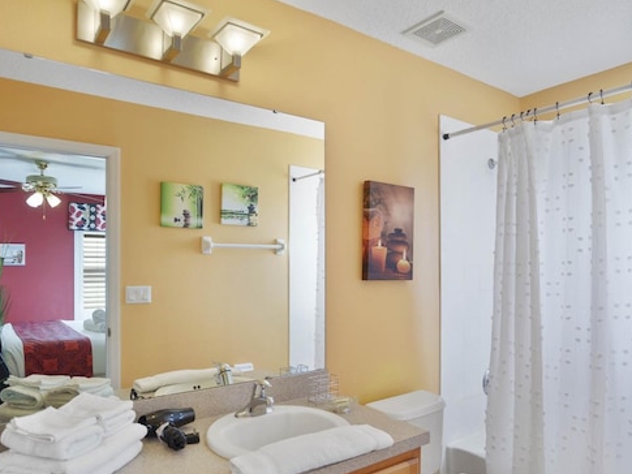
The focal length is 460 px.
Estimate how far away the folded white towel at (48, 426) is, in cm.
114.2
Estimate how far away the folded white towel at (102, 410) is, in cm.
127.1
